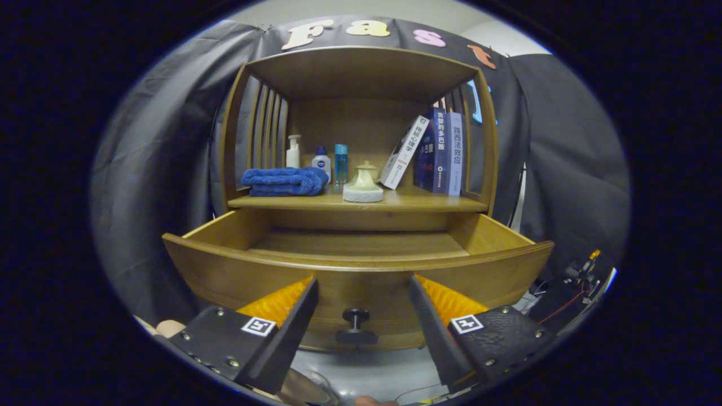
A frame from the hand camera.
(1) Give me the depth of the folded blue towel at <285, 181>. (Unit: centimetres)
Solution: about 34.0 centimetres
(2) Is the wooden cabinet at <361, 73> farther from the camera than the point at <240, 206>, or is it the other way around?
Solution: the wooden cabinet at <361, 73>
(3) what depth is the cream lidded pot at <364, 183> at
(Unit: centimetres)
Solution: about 32.1 centimetres
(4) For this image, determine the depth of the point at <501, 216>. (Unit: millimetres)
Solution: about 812 millimetres
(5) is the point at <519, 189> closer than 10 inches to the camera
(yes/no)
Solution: no
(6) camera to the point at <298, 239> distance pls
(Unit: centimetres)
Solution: about 42.2 centimetres
